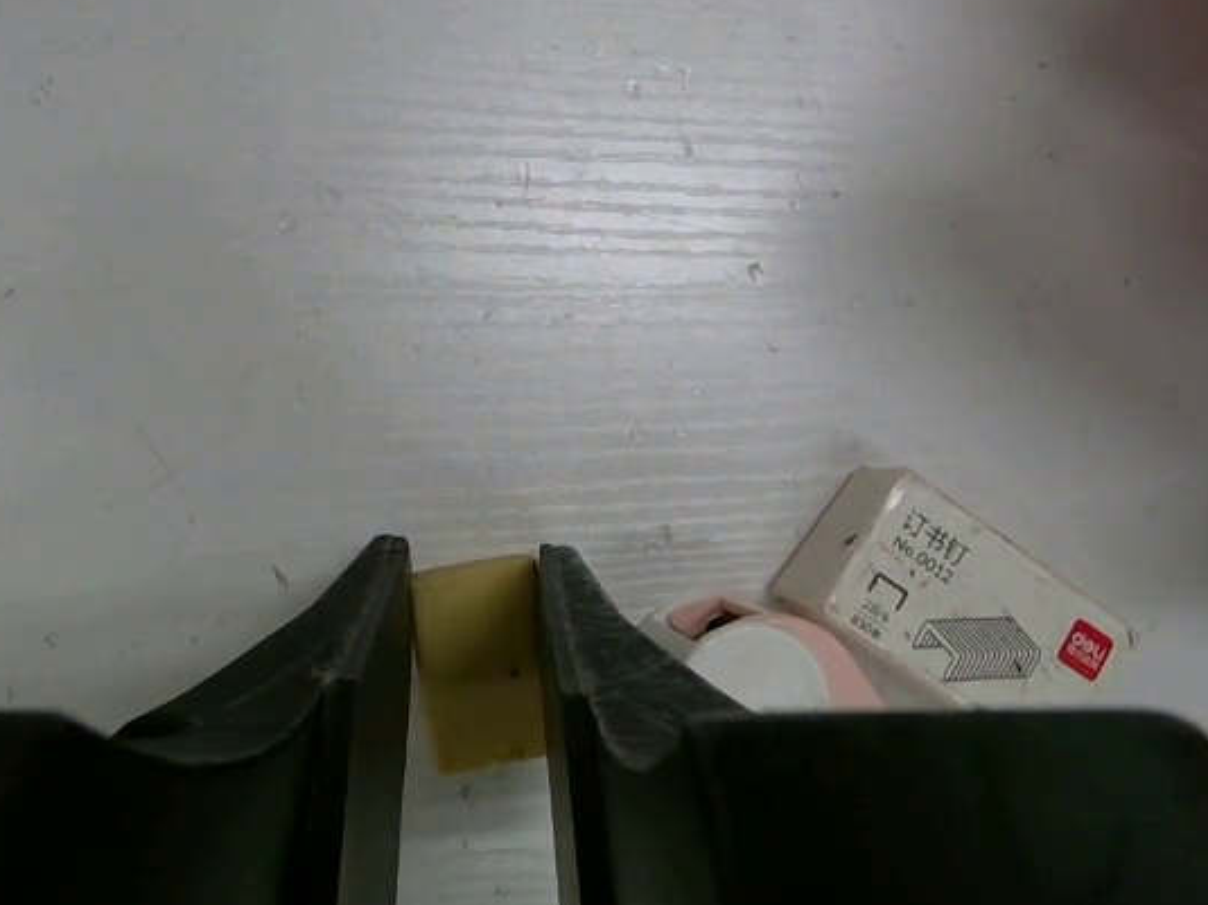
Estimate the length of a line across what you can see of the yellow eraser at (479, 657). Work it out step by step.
Real span: about 3.4 cm
Opposite edges: (472, 564), (488, 766)
Span in pixels = sqrt((488 - 472)^2 + (766 - 564)^2) = 203 px
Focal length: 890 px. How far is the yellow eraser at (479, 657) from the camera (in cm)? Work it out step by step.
Distance from the camera = focal length * real span / span in pixels = 890 * 3.4 / 203 = 14.9 cm
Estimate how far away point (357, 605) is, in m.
0.11
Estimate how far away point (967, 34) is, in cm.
16.5
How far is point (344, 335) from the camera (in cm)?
15.2
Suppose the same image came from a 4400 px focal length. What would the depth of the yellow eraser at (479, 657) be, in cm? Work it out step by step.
Distance from the camera = focal length * real span / span in pixels = 4400 * 3.4 / 203 = 73.7 cm
